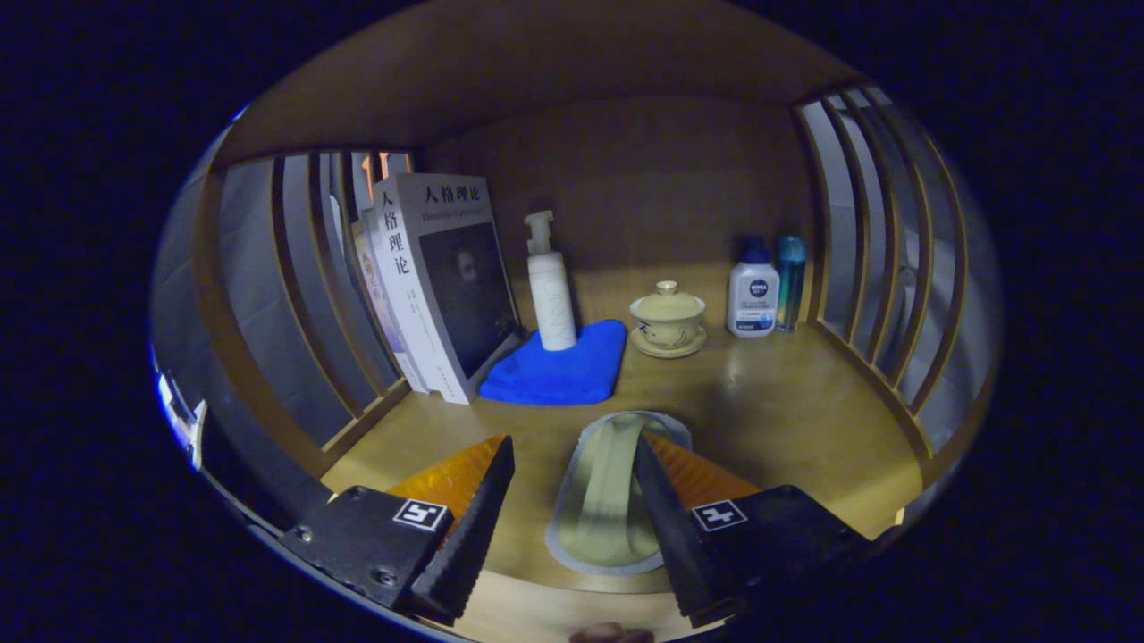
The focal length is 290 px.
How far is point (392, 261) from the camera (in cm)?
21.5
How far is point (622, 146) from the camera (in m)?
0.27
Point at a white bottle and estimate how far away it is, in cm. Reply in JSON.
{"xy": [752, 287], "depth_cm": 28.7}
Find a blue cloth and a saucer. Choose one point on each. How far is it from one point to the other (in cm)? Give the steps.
Blue cloth: pixel (542, 378), depth ≈ 27.4 cm
Saucer: pixel (668, 354), depth ≈ 29.7 cm
Difference in the image plane ≈ 13.4 cm
Depth difference = 29.7 - 27.4 = 2.3 cm
Straight-line distance = √(difference in the image plane² + depth difference²) = √(13.4² + 2.3²) = 13.6 cm
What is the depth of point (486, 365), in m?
0.31
